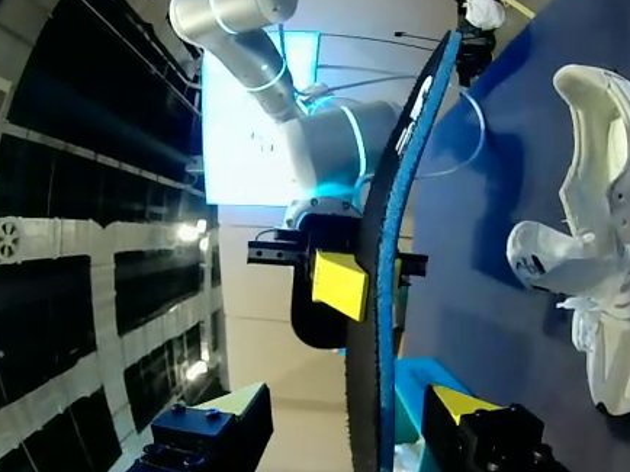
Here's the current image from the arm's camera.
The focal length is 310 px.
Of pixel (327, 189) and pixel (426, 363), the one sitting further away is pixel (426, 363).
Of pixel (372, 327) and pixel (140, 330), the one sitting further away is pixel (140, 330).
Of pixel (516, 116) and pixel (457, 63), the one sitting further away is pixel (457, 63).
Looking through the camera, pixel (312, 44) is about 1.47 metres away.
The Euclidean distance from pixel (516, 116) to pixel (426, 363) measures 0.56 metres.
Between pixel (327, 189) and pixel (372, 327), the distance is 0.30 metres.
